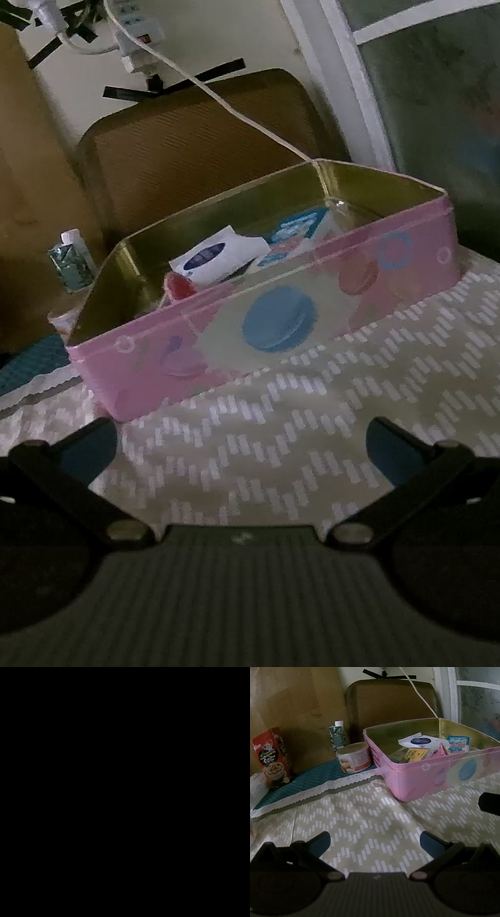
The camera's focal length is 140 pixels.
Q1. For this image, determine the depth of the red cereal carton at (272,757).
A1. Somewhere near 33.6 cm.

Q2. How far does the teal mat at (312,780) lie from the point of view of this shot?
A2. It's about 35.5 cm away.

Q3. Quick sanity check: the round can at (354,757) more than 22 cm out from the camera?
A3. Yes

